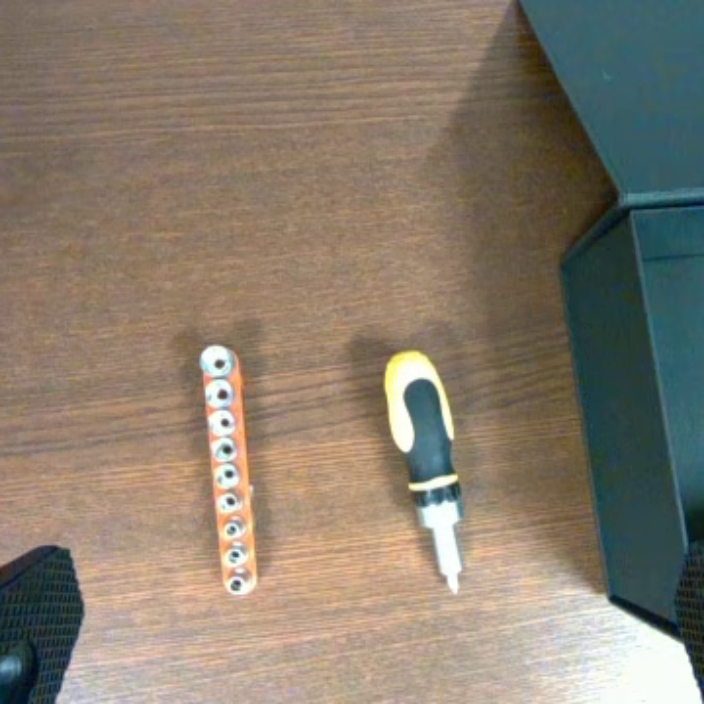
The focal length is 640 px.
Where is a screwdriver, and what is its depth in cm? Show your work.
Location: (423, 429)
Edges: (407, 353), (455, 593)
Span in the image = √((455 - 407)² + (593 - 353)²) = 245 px
Physical span ≈ 12.2 cm
Distance = focal length × physical span / span in the image = 640 × 12.2 / 245 = 31.9 cm
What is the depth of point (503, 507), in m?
0.328
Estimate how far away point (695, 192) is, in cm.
27.3
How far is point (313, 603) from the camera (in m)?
0.315
